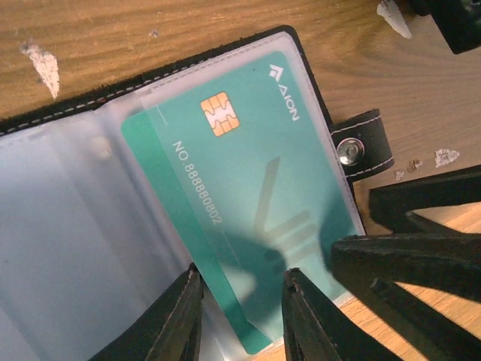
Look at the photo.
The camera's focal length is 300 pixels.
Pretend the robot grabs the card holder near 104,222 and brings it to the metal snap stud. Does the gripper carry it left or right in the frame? Right.
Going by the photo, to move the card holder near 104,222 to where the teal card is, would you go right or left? Right.
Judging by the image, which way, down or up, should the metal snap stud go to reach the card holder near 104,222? Down.
